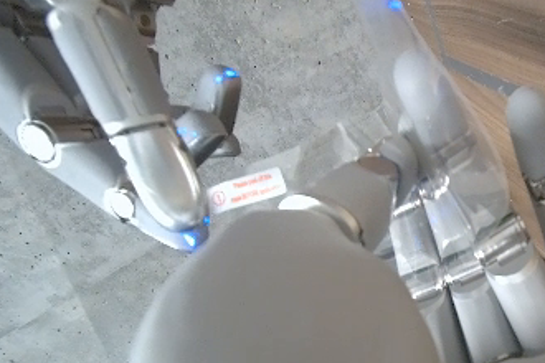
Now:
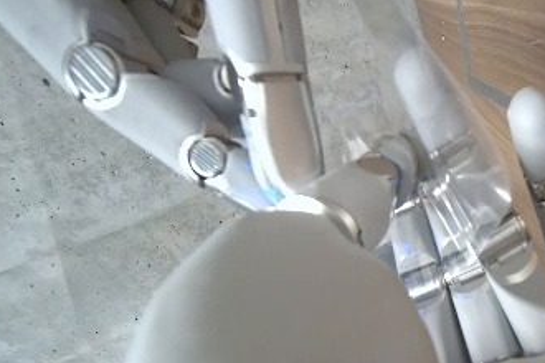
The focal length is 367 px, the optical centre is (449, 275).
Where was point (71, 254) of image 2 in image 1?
[89, 294]
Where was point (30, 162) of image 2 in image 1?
[33, 214]
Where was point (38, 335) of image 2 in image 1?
out of view
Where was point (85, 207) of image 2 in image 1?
[93, 247]
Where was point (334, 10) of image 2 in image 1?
[298, 8]
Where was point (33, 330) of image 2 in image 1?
out of view
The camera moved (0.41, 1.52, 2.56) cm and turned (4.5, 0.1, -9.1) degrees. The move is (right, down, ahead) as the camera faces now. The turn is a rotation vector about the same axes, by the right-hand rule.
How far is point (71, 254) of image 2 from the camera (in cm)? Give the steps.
Same point in image 1: (89, 294)
Lens distortion: small
Without the rotation = (89, 294) rotated by (-4.5, -0.1, 9.1) degrees = (87, 265)
Disparity in x = 87 - 71 = 16 px
Pixels from centre = 87 - 449 = -362 px
Depth = (focal length × move right - pixels from centre × move ahead) / disparity = (367 × 0.41 - (-362) × 2.56) / 16 = (150.47 - (-926.72)) / 16 = 1077.19 / 16 = 67.3 cm
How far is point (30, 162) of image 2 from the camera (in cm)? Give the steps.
Same point in image 1: (33, 214)
Lens distortion: small, but non-square pixels can throw off triangulation
Depth ≈ 60.1 cm
